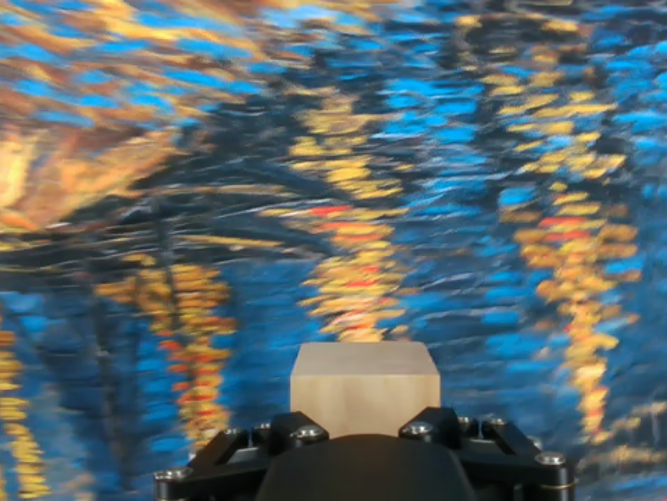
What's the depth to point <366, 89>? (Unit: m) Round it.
0.39 m.
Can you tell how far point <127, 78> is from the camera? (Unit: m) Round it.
0.39 m.
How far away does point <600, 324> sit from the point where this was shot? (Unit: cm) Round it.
39 cm.
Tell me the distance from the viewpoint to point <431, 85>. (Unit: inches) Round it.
15 in.
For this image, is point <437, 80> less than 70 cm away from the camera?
Yes.
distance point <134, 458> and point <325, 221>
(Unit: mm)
203 mm.
